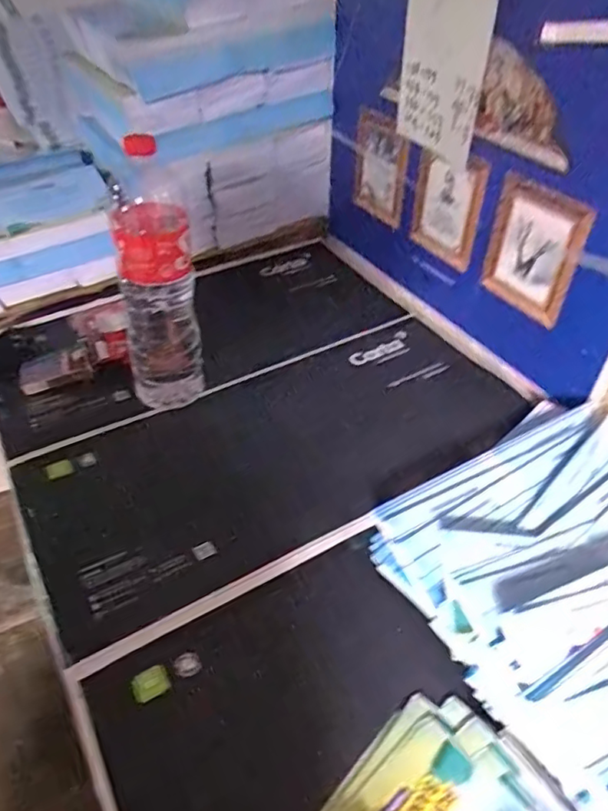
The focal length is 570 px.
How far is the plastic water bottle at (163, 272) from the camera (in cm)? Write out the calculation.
Edges: (137, 134), (177, 409)
True span ~ 31.6 cm
Span in the image = sqrt((177 - 137)**2 + (409 - 134)**2) = 278 px
Distance = focal length * true span / span in the image = 570 * 31.6 / 278 = 64.8 cm
